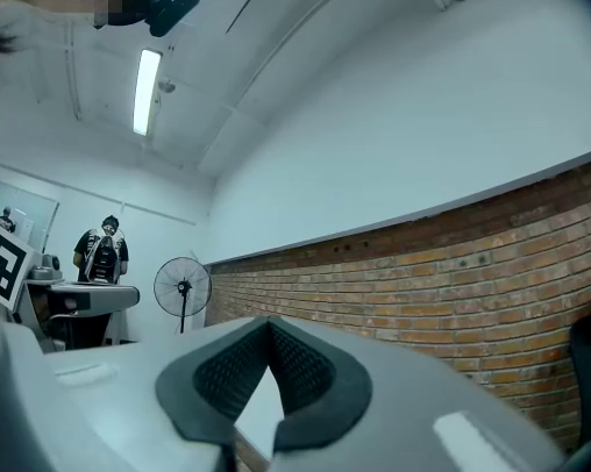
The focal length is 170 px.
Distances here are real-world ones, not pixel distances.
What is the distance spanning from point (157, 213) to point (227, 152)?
63.22 inches

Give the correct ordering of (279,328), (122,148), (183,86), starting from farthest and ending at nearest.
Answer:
(122,148)
(183,86)
(279,328)

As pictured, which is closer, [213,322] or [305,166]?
[305,166]

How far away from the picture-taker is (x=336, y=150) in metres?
1.128

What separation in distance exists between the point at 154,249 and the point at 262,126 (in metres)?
2.545

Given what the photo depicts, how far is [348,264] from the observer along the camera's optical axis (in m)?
1.055

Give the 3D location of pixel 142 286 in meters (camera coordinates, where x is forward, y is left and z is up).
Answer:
(2.054, 2.323, -0.827)

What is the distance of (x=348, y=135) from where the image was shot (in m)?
1.080

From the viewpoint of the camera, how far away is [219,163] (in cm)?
288.4

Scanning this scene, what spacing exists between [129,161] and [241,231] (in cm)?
262.1

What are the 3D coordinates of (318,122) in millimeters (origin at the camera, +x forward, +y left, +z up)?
(1340, -218, 958)

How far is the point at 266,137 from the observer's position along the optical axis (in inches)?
78.63

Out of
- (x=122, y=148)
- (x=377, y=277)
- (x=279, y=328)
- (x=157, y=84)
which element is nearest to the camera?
(x=279, y=328)

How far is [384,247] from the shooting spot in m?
0.922

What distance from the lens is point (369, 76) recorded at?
100.7 cm

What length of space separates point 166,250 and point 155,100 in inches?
91.90

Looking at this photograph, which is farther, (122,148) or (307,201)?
(122,148)

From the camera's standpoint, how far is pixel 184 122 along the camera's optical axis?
6.595ft

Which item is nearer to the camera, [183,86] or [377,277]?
[377,277]

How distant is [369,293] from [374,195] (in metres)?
0.515

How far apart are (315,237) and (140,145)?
3599mm

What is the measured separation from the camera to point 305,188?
1.277 meters

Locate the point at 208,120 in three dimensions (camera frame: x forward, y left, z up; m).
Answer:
(2.056, 1.219, 1.702)
